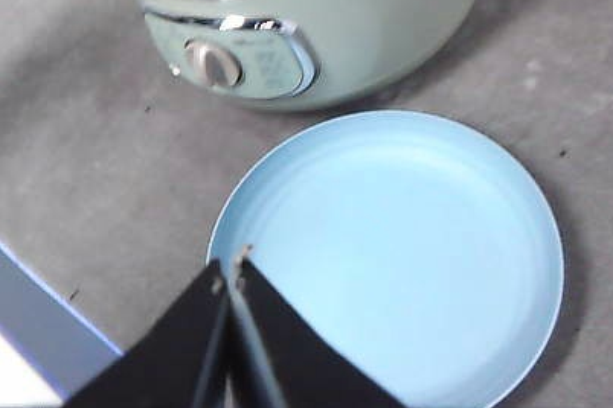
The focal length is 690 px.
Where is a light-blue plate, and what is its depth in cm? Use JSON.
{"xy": [409, 238], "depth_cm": 41.3}
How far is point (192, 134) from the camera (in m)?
0.522
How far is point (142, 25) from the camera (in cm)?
61.1
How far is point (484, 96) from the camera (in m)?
0.452
